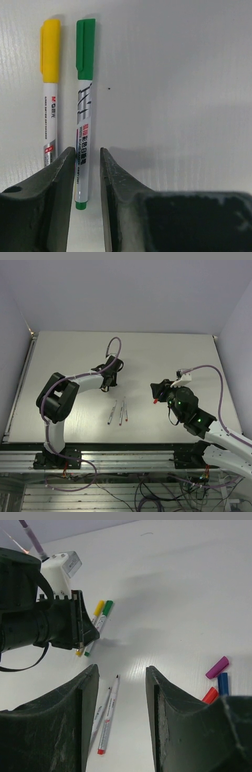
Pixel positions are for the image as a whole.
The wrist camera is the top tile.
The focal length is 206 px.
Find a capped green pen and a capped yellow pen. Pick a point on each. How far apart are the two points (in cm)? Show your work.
Capped green pen: at (84, 105), depth ≈ 15.0 cm
Capped yellow pen: at (50, 94), depth ≈ 14.5 cm
Difference in the image plane ≈ 2.5 cm
Depth difference = 15.0 - 14.5 = 0.5 cm
Total distance = √(difference in the image plane² + depth difference²) = √(2.5² + 0.5²) = 2.5 cm
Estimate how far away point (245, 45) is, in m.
0.145
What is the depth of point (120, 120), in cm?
15.5
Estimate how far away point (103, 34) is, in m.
0.145
